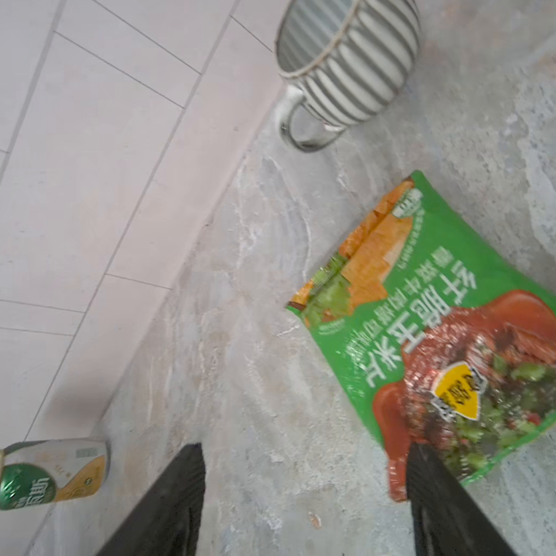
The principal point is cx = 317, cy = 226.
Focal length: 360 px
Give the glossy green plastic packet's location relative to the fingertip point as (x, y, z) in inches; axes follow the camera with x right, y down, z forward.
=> (2.9, -0.7, 3.4)
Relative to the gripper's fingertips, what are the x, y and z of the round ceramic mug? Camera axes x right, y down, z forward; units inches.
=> (1.8, -6.7, 5.6)
